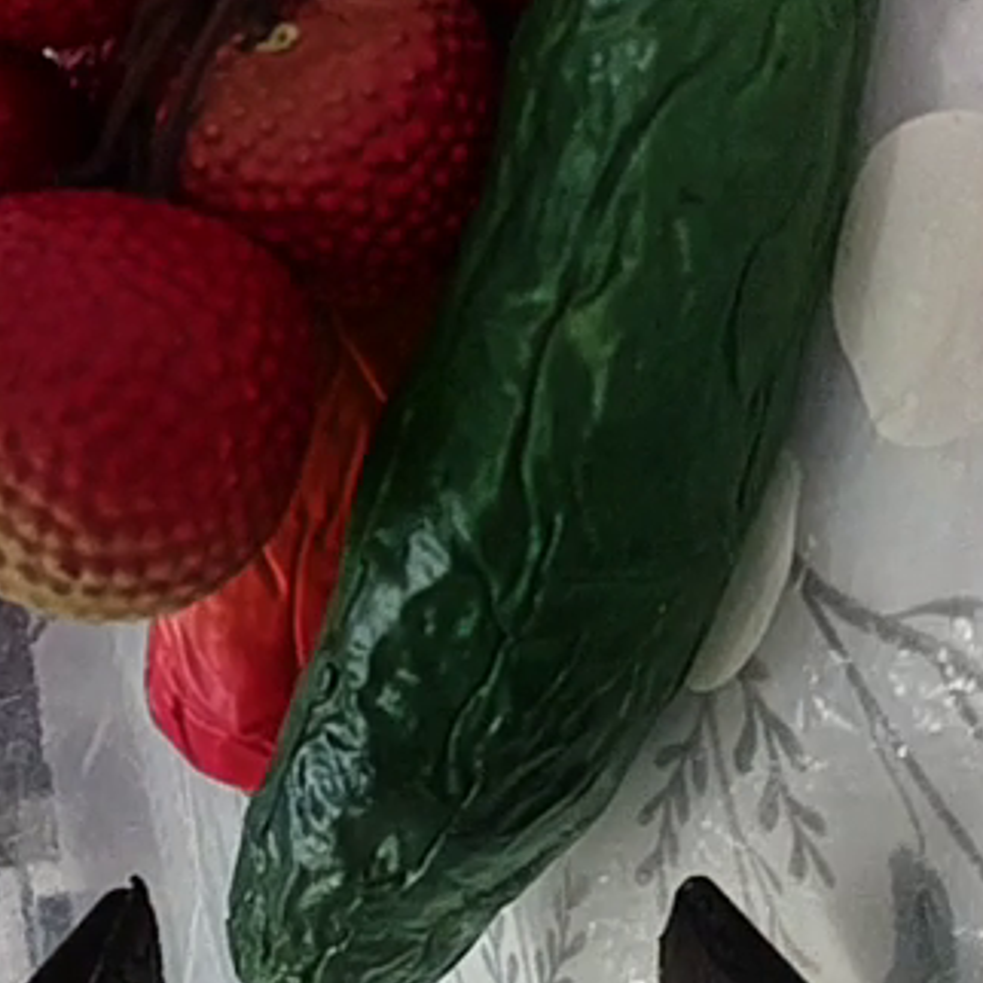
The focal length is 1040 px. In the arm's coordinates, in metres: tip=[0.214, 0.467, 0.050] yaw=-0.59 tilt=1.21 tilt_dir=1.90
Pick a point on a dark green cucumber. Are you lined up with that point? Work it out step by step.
Dark green cucumber: pixel (581, 438)
Spot straight below the gripper: (720, 862)
Offset right in the image ~ 0.017 m (measured in the arm's xy plane; from this camera angle, the point appears left of the landing spot)
Offset up in the image ~ 0.048 m
Image right, in the arm's axes = (cos(yaw), sin(yaw)) = (cos(-0.59), sin(-0.59)) = (0.831, -0.556)
Image up, in the arm's axes = (-sin(yaw), cos(yaw)) = (0.556, 0.831)
Move = offset right * image right + offset up * image up = 0.017 * (0.831, -0.556) + 0.048 * (0.556, 0.831) = (0.041, 0.030) m
Target = tip + move = (0.214, 0.467) + (0.041, 0.030) = (0.255, 0.497) m
Length of the move = sqrt(0.041**2 + 0.030**2) = 0.051 m
Lined up (within 0.02 m)? 0.051 >= 0.02, so no
